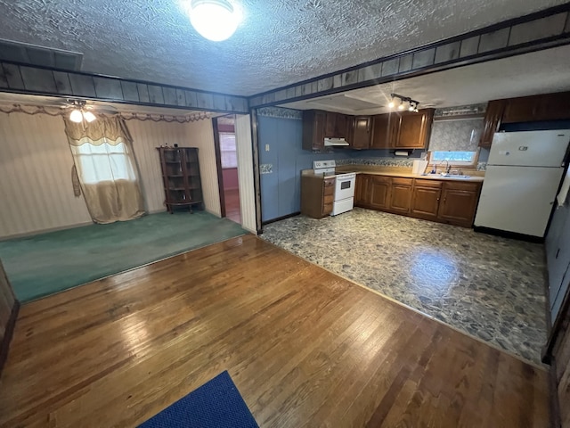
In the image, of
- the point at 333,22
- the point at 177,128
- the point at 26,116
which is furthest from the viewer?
the point at 177,128

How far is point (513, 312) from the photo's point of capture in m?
2.19

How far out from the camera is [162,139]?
537 cm

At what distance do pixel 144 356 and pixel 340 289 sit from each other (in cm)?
191

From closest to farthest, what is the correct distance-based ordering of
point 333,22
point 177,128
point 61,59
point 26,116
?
1. point 333,22
2. point 61,59
3. point 26,116
4. point 177,128

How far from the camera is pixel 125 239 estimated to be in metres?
4.04

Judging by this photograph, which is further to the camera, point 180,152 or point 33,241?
point 180,152

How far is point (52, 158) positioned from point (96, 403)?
4.71 m

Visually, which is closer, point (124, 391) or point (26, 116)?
point (124, 391)

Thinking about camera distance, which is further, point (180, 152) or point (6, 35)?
point (180, 152)

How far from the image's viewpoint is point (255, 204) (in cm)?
409

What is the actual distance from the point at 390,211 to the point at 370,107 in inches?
91.6

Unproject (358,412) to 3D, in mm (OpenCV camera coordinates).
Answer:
(452, 1219, 1407)

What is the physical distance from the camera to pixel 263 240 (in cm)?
393

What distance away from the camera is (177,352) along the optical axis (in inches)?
71.9

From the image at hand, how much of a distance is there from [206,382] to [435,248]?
11.5ft

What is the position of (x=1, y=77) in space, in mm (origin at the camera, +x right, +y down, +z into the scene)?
(-2382, -1148, 1921)

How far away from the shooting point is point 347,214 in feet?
17.3

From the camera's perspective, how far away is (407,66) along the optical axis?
1.84 metres

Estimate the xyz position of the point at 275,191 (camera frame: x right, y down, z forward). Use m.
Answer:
(-0.19, -0.47, 4.73)

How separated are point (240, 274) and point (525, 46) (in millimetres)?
3085

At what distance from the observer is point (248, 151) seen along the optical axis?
3895 mm

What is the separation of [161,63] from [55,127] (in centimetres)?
373
